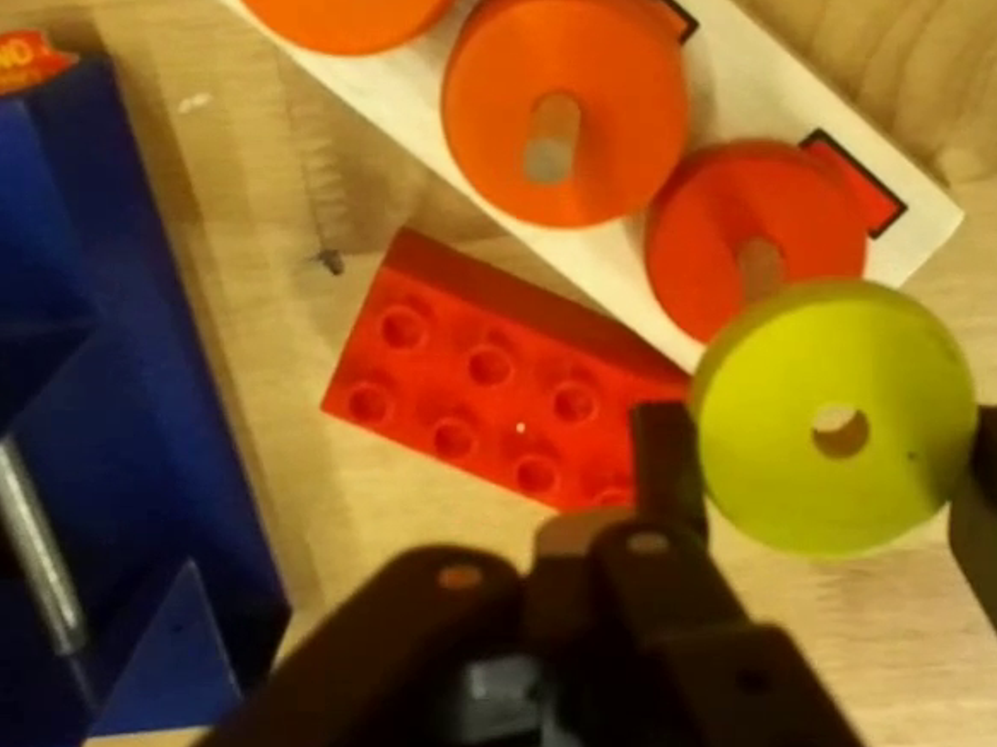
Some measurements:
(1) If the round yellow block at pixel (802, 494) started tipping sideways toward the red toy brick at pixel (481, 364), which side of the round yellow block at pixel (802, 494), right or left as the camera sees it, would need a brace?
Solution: Left.
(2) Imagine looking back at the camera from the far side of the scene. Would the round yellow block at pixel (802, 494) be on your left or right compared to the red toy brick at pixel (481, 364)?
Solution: Left.
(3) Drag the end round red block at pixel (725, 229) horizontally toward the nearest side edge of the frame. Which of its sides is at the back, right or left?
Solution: Left.
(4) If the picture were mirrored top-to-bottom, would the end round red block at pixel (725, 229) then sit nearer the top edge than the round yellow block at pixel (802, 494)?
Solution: No.
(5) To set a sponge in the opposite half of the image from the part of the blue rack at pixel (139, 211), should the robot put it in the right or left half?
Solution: Right.
